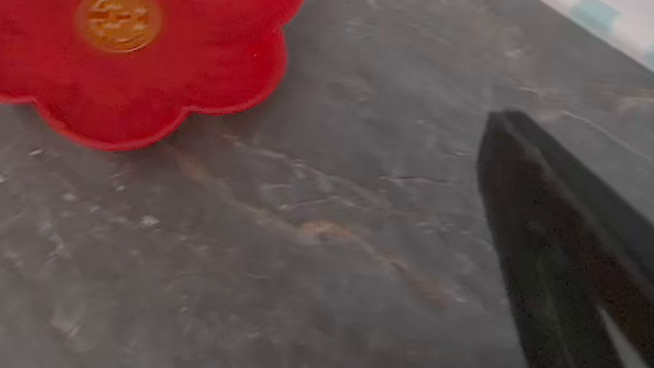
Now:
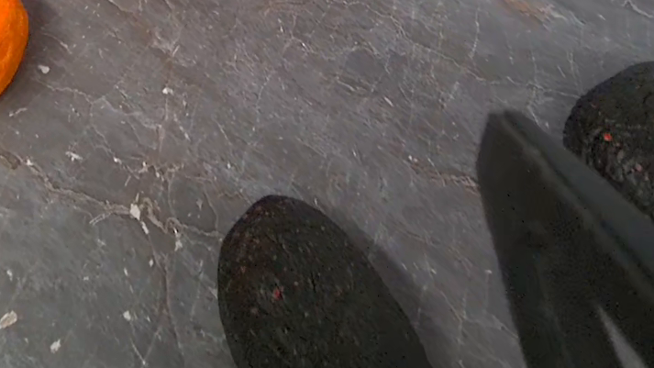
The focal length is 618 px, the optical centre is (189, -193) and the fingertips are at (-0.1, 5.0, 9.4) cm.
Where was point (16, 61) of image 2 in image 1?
out of view
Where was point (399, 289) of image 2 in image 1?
out of view
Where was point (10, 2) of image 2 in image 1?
out of view
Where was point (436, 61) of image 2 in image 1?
[334, 354]
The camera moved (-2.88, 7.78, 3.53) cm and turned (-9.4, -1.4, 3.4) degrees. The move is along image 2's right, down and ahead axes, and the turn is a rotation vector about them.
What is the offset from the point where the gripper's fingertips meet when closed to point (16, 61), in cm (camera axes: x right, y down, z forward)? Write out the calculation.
In image 1: out of view, so can't triangulate
Depth by eye ≈ 26.9 cm
Right of the camera ≈ -7.5 cm
Down from the camera ≈ 10.4 cm
Offset = (right, down, depth) - fingertips = (-7.5, 10.4, 26.9) - (-0.1, 5.0, 9.4) = (-7.4, 5.4, 17.5) cm
Between the fingers? no
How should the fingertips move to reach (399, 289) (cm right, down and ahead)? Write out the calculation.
In image 1: out of view, so can't triangulate
Depth by eye ≈ 23.4 cm
Right of the camera ≈ 8.0 cm
Down from the camera ≈ 17.2 cm
Offset = (right, down, depth) - fingertips = (8.0, 17.2, 23.4) - (-0.1, 5.0, 9.4) = (8.1, 12.2, 14.0) cm
Between the fingers? no
